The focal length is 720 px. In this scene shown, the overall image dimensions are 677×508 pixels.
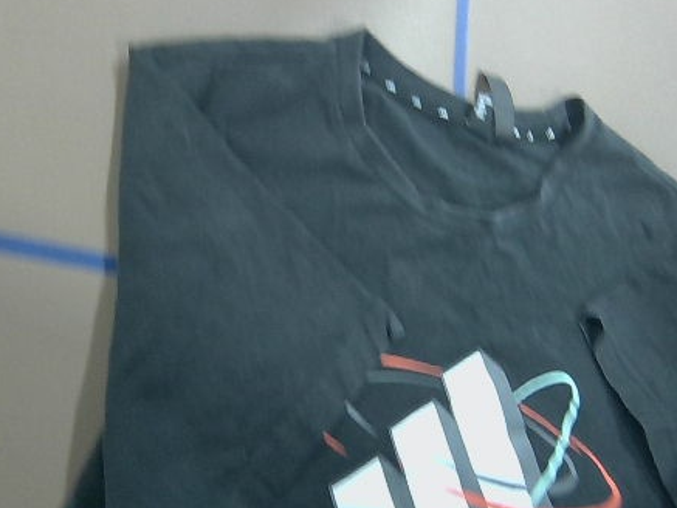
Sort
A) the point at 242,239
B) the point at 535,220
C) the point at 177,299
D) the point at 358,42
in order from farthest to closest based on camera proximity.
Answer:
the point at 535,220
the point at 358,42
the point at 242,239
the point at 177,299

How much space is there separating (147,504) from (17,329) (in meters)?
0.107

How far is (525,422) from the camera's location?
1.548 ft

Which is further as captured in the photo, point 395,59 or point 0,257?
point 395,59

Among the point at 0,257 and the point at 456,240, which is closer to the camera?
the point at 0,257

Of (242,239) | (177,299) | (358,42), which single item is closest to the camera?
(177,299)

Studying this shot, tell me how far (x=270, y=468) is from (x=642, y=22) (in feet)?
1.563

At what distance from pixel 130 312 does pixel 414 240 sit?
7.31 inches

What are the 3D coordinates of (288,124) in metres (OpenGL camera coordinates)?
(-0.030, 0.078, -0.436)

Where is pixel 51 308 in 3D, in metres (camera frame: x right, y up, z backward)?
(-0.144, -0.027, -0.355)

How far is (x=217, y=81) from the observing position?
42.0 centimetres

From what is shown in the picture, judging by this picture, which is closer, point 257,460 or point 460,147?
point 257,460

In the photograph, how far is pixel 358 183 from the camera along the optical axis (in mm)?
451

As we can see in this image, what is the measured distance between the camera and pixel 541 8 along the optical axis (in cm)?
56.0

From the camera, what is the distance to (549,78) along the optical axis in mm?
549

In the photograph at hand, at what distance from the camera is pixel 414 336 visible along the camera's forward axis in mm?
444

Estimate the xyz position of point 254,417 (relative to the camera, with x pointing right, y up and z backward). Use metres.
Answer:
(-0.045, -0.088, -0.382)

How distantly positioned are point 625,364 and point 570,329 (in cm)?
5.1

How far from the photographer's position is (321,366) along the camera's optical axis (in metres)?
0.408

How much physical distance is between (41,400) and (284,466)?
131mm

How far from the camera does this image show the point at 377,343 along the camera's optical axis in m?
0.430

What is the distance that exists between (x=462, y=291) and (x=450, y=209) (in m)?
0.055

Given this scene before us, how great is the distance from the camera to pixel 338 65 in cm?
45.9
